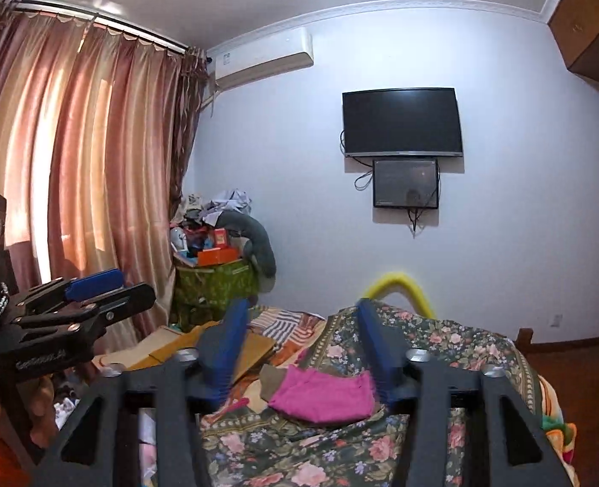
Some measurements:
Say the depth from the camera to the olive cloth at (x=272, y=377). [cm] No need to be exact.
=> Roughly 67cm from the viewpoint.
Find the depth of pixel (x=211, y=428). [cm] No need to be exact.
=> I'd estimate 44cm.
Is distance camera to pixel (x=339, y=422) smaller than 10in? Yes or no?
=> No
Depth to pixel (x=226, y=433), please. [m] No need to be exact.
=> It's about 0.44m away.
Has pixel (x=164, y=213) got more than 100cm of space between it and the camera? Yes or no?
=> Yes
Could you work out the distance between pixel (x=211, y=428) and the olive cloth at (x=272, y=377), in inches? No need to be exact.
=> Straight line: 10in.
